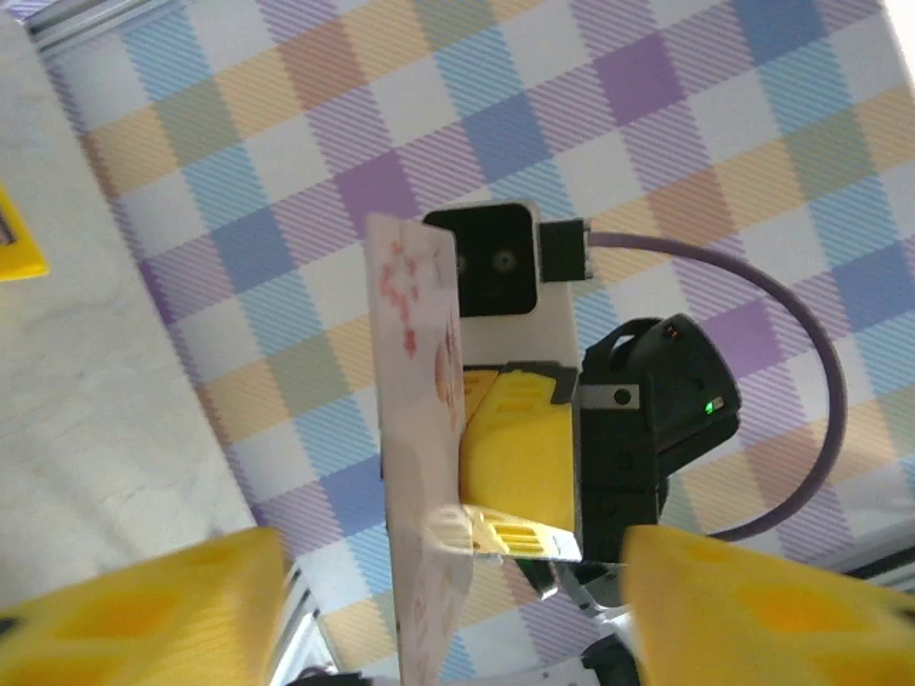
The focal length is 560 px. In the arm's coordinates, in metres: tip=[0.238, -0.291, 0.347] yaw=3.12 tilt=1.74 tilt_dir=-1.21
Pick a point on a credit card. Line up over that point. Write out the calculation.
Credit card: at (422, 429)
Spot straight below the gripper: (417, 573)
Offset right in the image ≈ -0.020 m
Offset up in the image ≈ 0.010 m
Image right, in the arm's axes = (cos(yaw), sin(yaw)) = (cos(3.12), sin(3.12)) = (-1.000, 0.022)
Image up, in the arm's axes = (-sin(yaw), cos(yaw)) = (-0.022, -1.000)
Move = offset right × image right + offset up × image up = -0.020 × (-1.000, 0.022) + 0.010 × (-0.022, -1.000) = (0.020, -0.010) m
New position = tip + move = (0.238, -0.291) + (0.020, -0.010) = (0.258, -0.301) m
Distance to move = √(0.020² + (-0.010)²) = 0.022 m
Lined up before moving (within 0.02 m)? 0.022 ≥ 0.02, so no
